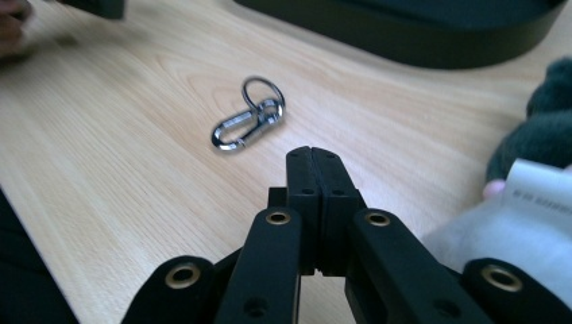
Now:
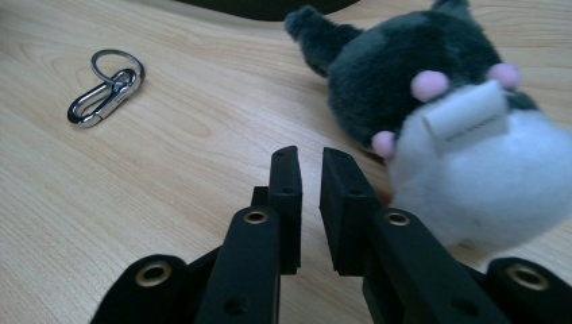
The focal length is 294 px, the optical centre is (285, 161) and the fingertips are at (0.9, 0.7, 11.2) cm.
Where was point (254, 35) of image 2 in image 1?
[399, 81]
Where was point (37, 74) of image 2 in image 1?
[174, 89]
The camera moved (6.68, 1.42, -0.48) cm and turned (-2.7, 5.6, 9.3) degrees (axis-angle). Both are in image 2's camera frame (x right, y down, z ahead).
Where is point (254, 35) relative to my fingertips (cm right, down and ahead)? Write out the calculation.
Same point in image 1: (399, 81)
Lens distortion: small
Without the rotation = (399, 81) rotated by (2.7, -5.6, -9.3) degrees = (354, 54)
Disparity in x = 354 − 254 = 100 px
Pixels from centre = 354 − 285 = 69 px
Depth = (focal length × move right − pixels from centre × move ahead) ÷ disparity = (294 × 6.68 − 69 × (-0.48)) ÷ 100 = (1963.92 − (-33.12)) ÷ 100 = 1997.04 ÷ 100 = 20.0 cm
Right of the camera = (x − centre x) × depth ÷ focal length = (254 − 285) × 20.0 ÷ 294 = -2.1 cm
Down from the camera = (y − centre y) × depth ÷ focal length = (35 − 161) × 20.0 ÷ 294 = -8.6 cm
Offset = (right, down, depth) − fingertips = (-2.1, -8.6, 20.0) − (0.9, 0.7, 11.2) = (-3.0, -9.3, 8.8) cm
If I closed now, would that point be between the fingertips? no
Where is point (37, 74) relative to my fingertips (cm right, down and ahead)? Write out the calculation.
Same point in image 1: (174, 89)
Lens distortion: small
Without the rotation = (174, 89) rotated by (2.7, -5.6, -9.3) degrees = (126, 93)
Disparity in x = 126 − 37 = 89 px
Pixels from centre = 126 − 285 = -159 px
Depth = (focal length × move right − pixels from centre × move ahead) ÷ disparity = (294 × 6.68 − (-159) × (-0.48)) ÷ 89 = (1963.92 − 76.32) ÷ 89 = 1887.6 ÷ 89 = 21.2 cm
Right of the camera ≈ -18.1 cm
Down from the camera ≈ -6.3 cm
Offset = (right, down, depth) − fingertips = (-18.1, -6.3, 21.2) − (0.9, 0.7, 11.2) = (-19.0, -7.0, 10.0) cm
If I closed now, would that point be between the fingertips? no
